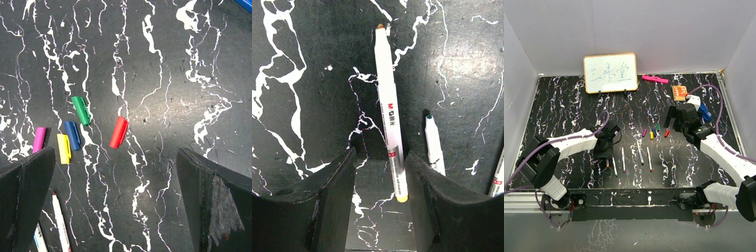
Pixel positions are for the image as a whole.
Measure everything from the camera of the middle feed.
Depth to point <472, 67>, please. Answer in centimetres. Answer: The depth is 11.2 cm.
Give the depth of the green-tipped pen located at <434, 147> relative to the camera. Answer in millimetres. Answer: The camera is 135 mm from the green-tipped pen located at <434, 147>.
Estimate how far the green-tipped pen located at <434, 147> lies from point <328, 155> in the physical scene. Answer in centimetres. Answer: It's about 7.6 cm.
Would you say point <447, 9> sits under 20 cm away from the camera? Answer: yes
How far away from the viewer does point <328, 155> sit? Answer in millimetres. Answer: About 153 mm.
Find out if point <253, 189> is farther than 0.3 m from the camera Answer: no
